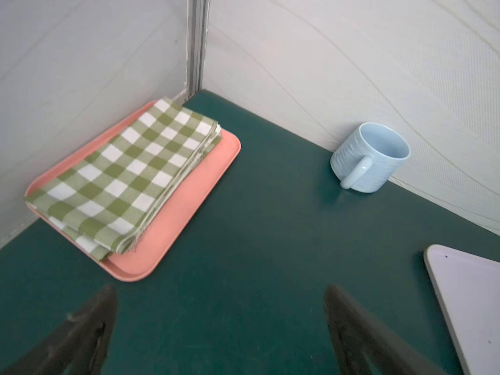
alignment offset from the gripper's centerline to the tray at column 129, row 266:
Left by 4.5 in; down by 4.8 in.
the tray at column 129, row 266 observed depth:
10.5 in.
